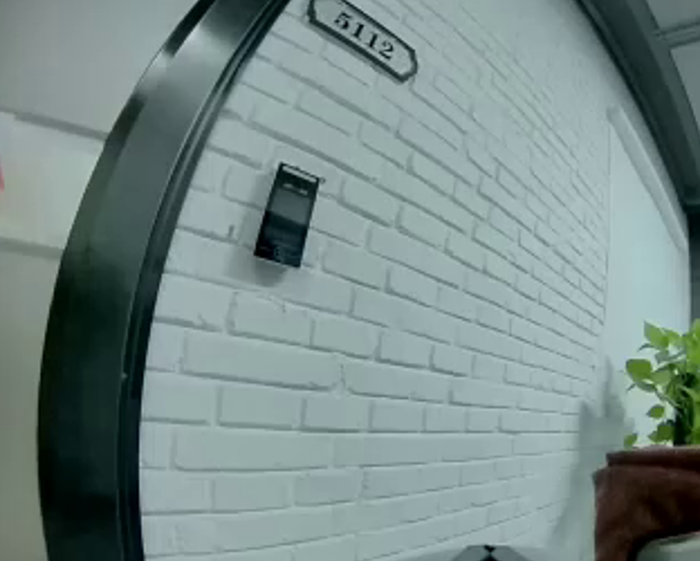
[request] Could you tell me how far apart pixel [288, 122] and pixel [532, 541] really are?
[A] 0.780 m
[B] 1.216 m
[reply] B
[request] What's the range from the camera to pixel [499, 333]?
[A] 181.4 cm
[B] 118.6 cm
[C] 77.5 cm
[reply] C
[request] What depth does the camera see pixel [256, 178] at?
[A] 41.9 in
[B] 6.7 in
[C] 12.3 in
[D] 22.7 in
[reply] D
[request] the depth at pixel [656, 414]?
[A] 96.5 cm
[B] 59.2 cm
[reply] A
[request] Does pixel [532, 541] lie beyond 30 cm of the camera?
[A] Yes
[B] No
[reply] A
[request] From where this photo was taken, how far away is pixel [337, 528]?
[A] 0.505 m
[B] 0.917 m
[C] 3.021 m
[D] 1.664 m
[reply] A
